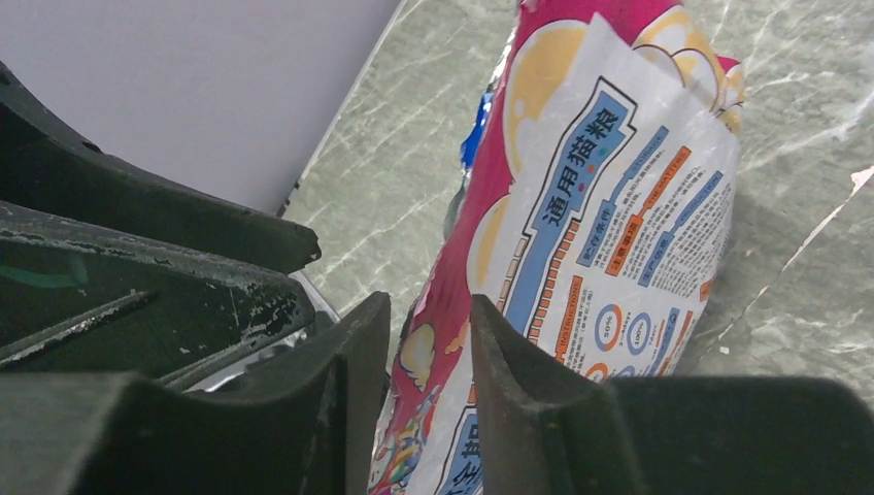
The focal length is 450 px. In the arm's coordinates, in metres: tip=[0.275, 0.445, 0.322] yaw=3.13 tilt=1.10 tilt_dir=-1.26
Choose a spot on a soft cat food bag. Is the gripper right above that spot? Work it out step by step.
Soft cat food bag: pixel (586, 241)
Where the gripper would land: (427, 301)
Offset right in the picture ≈ 0.033 m
Offset up in the picture ≈ 0.027 m
Picture right, in the arm's axes = (cos(yaw), sin(yaw)) = (cos(3.13), sin(3.13)) = (-1.000, 0.012)
Picture up, in the arm's axes = (-sin(yaw), cos(yaw)) = (-0.012, -1.000)
Move = offset right × picture right + offset up × picture up = 0.033 × (-1.000, 0.012) + 0.027 × (-0.012, -1.000) = (-0.033, -0.027) m
Goal = tip + move = (0.275, 0.445) + (-0.033, -0.027) = (0.242, 0.418) m
Length of the move = √((-0.033)² + (-0.027)²) = 0.043 m
Lined up (within 0.02 m)? 0.043 ≥ 0.02, so no
